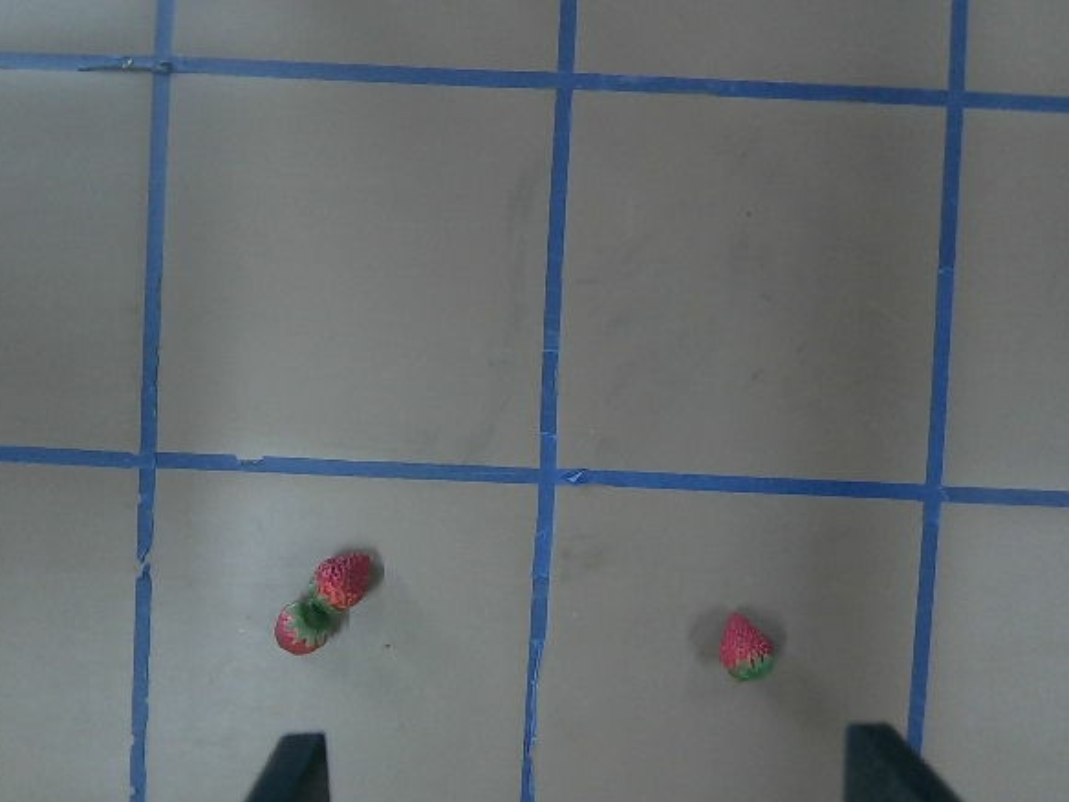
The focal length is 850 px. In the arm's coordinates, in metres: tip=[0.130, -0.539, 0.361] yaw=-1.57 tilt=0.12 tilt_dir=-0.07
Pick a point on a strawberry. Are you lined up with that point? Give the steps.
Strawberry: pixel (747, 650)
Spot straight below the gripper: (539, 549)
Error right in the image ≈ 0.120 m
Error up in the image ≈ -0.059 m
Image right, in the arm's axes = (cos(yaw), sin(yaw)) = (cos(-1.57), sin(-1.57)) = (0.001, -1.000)
Image up, in the arm's axes = (-sin(yaw), cos(yaw)) = (1.000, 0.001)
Move = error right × image right + error up × image up = 0.120 × (0.001, -1.000) + (-0.059) × (1.000, 0.001) = (-0.059, -0.120) m
New position = tip + move = (0.130, -0.539) + (-0.059, -0.120) = (0.071, -0.659) m
Distance to move = √((-0.059)² + (-0.120)²) = 0.134 m
Lined up (within 0.02 m)? 0.134 ≥ 0.02, so no
